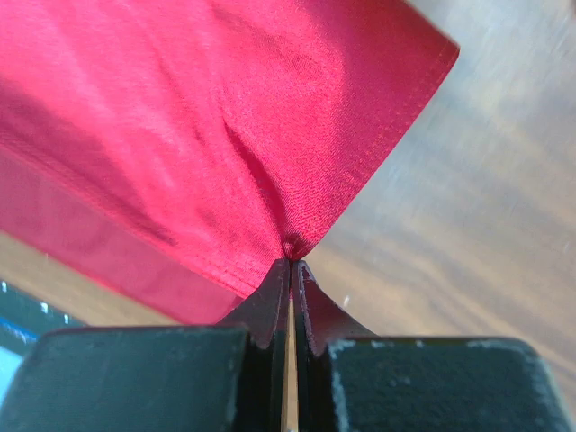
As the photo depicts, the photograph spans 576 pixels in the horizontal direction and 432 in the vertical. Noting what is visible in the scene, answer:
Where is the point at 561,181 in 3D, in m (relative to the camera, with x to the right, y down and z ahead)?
(0.147, -0.022, 0.193)

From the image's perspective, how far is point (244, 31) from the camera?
17.6cm

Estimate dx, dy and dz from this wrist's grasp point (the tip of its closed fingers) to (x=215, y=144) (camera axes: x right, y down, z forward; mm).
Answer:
(-46, -64, 62)

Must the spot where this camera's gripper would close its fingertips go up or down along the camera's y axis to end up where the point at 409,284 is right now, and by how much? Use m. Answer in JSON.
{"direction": "down", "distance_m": 0.027}

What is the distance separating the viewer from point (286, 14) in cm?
16.8

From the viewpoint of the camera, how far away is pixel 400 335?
28.7 cm

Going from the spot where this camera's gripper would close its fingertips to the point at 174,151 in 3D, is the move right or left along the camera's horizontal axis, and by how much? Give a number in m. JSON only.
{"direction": "left", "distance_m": 0.076}

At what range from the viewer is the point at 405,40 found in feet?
0.53

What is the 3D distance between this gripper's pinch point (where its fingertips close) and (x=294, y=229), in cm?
1.5

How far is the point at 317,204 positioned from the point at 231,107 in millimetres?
77

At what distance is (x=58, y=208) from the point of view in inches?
10.81

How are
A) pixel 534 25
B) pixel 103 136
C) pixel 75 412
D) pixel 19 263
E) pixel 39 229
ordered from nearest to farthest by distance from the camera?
pixel 75 412 < pixel 534 25 < pixel 103 136 < pixel 39 229 < pixel 19 263

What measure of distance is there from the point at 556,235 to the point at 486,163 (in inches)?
2.65

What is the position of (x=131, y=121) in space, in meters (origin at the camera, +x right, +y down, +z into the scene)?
(-0.104, -0.063, 0.224)

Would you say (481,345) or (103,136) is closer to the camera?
(481,345)

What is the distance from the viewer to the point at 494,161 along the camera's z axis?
194mm

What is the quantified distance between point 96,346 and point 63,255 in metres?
0.33

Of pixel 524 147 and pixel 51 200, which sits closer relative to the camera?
pixel 524 147

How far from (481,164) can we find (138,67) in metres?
0.20

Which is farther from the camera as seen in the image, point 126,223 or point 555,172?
point 126,223

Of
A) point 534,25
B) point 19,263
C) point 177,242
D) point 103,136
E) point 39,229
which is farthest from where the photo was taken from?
point 19,263

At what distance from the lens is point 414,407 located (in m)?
0.03

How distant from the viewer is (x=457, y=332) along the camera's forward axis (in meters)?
0.27

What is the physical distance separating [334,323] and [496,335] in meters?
0.24

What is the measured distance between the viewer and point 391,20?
160 mm

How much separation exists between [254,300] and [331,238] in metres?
0.15

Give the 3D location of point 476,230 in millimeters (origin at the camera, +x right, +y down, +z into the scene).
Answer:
(113, 6, 219)
